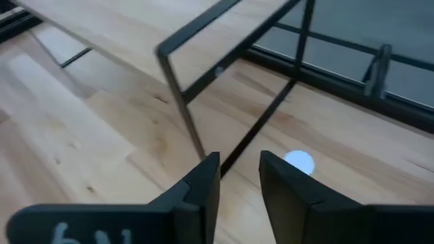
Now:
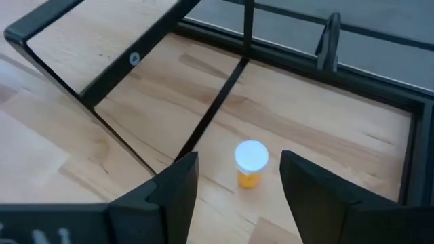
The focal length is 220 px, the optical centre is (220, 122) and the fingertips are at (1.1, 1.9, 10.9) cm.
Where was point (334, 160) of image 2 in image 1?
[376, 183]
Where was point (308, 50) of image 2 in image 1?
[356, 77]
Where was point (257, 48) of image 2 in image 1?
[306, 72]
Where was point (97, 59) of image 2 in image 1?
[193, 69]
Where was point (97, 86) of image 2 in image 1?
[193, 88]
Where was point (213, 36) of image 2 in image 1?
[265, 58]
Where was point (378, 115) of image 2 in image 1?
[425, 145]
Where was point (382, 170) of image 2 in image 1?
[426, 198]
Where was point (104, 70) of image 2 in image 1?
[199, 77]
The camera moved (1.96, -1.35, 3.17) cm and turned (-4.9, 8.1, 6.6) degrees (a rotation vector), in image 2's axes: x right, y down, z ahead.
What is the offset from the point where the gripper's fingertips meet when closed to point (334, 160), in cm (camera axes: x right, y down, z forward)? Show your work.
Same point in image 1: (376, 183)
Lens distortion: small
Corrected for the turn = (376, 183) rotated by (4.9, -8.1, -6.6) degrees = (336, 144)
Disparity in y = 144 - 160 = -16 px
Pixels from centre = 144 - 122 = 22 px
Depth = (focal length * move down - pixels from centre * move ahead) / disparity = (220 * (-1.35) - 22 * 3.17) / (-16) = (-297 - 69.74) / (-16) = -366.74 / (-16) = 22.9 cm
Right of the camera = (x - centre x) * depth / focal length = (334 - 220) * 22.9 / 220 = 11.9 cm
Down from the camera = (y - centre y) * depth / focal length = (160 - 122) * 22.9 / 220 = 4.0 cm
From the fingertips = (right, down, depth) - fingertips = (11.9, 4.0, 22.9) - (1.1, 1.9, 10.9) = (10.8, 2.1, 12.0) cm
Would the fingertips close on that exact spot? no
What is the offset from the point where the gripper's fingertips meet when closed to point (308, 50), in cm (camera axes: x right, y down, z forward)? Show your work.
Same point in image 1: (356, 77)
Lens distortion: small
Corrected for the turn = (356, 77) rotated by (4.9, -8.1, -6.6) degrees = (312, 48)
Disparity in x = 312 - 308 = 4 px, too small to triangulate
Depth by eye ≈ 28.7 cm
Right of the camera ≈ 11.7 cm
Down from the camera ≈ -9.5 cm
From the fingertips = (right, down, depth) - fingertips = (11.7, -9.5, 28.7) - (1.1, 1.9, 10.9) = (10.6, -11.4, 17.8) cm
Would the fingertips close on that exact spot? no
